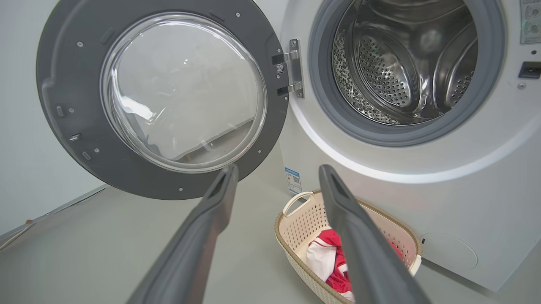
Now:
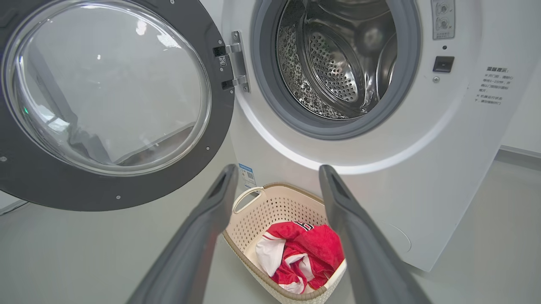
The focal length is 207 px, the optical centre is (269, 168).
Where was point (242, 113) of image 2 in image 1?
[294, 118]
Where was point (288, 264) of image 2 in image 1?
[341, 272]
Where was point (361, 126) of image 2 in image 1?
[428, 133]
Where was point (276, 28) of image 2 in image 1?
[337, 34]
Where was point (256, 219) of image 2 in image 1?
[304, 224]
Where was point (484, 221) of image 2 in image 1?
out of view
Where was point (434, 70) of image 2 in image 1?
[520, 76]
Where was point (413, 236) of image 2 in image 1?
[481, 252]
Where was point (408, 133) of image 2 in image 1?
[484, 142]
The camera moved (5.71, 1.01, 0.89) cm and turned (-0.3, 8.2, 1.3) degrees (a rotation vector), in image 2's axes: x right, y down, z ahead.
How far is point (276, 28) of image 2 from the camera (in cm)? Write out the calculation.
Match in image 1: (337, 34)
Lens distortion: small
Without the rotation = (337, 34) rotated by (0.3, -8.2, -1.3) degrees = (303, 36)
Shift in x = 303 - 276 = 27 px
Pixels from centre = 303 - 269 = 34 px
Depth = (focal length × move right - pixels from centre × move ahead) / shift = (207 × 5.71 - 34 × 0.89) / 27 = (1181.97 - 30.26) / 27 = 1151.71 / 27 = 42.7 cm
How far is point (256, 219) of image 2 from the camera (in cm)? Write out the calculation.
Match in image 1: (304, 224)
Lens distortion: small
Without the rotation = (304, 224) rotated by (0.3, -8.2, -1.3) degrees = (275, 222)
Shift in x = 275 - 256 = 19 px
Pixels from centre = 275 - 269 = 6 px
Depth = (focal length × move right - pixels from centre × move ahead) / shift = (207 × 5.71 - 6 × 0.89) / 19 = (1181.97 - 5.34) / 19 = 1176.63 / 19 = 61.9 cm
